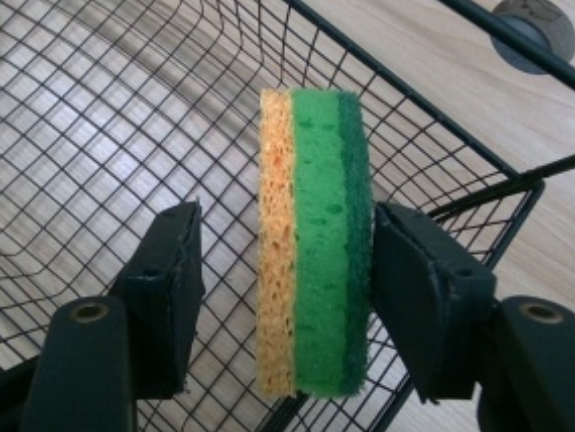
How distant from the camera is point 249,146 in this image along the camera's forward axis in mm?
212

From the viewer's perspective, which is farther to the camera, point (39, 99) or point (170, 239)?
point (39, 99)

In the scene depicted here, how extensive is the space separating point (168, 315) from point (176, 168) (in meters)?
0.144

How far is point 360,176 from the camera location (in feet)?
0.373

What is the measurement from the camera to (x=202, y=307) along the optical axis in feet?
0.636

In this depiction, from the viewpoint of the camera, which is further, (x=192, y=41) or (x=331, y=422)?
(x=192, y=41)

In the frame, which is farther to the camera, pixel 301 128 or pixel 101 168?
pixel 101 168

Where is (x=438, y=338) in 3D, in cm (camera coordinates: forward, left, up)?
(7.2, -2.4, -1.9)

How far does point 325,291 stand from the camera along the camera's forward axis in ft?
0.355

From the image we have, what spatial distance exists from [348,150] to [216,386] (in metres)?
0.125

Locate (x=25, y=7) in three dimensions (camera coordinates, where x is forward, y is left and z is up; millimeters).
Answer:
(210, 134, 107)

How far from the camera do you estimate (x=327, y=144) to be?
116 mm

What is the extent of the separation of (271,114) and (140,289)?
2.64 inches

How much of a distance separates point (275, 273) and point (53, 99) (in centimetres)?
16.2

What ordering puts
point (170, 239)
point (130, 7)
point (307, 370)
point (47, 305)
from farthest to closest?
point (130, 7)
point (47, 305)
point (307, 370)
point (170, 239)

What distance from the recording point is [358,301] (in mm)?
104

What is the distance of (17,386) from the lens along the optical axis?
0.061m

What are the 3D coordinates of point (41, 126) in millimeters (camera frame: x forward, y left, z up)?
(200, 118, 43)

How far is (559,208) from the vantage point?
229 millimetres

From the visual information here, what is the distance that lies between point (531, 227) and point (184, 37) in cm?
19.7

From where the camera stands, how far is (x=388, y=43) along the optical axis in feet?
0.768

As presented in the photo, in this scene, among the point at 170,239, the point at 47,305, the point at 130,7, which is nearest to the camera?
the point at 170,239

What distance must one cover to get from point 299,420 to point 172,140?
139mm
